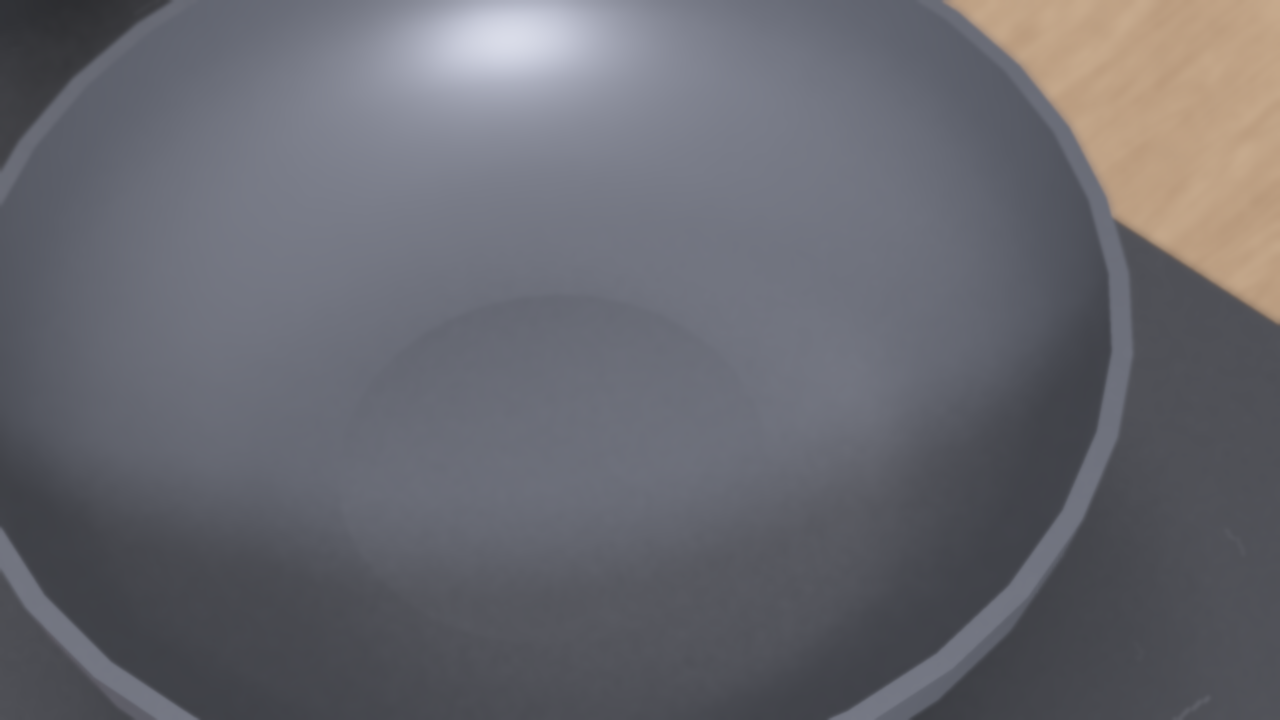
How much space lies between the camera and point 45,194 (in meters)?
0.38

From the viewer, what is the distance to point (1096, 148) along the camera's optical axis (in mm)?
1573

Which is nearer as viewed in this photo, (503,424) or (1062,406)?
(1062,406)

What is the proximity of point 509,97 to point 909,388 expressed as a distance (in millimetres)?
91

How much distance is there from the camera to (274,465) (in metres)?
0.39

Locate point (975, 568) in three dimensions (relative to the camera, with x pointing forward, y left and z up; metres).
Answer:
(0.352, -0.050, -0.031)

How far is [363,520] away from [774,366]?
0.242 ft

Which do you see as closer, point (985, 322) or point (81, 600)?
point (81, 600)

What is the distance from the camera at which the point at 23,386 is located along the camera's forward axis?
0.36 m

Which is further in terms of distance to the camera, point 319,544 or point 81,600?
point 319,544

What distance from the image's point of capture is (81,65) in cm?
45.5

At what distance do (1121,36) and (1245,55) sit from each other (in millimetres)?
85

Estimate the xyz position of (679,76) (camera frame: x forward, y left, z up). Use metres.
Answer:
(0.418, -0.007, 0.050)

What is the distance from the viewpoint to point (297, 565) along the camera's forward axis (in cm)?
37.7

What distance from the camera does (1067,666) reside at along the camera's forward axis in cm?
36.8

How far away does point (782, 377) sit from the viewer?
398mm

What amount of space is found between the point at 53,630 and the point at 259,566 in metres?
0.06

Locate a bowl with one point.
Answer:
(549,358)
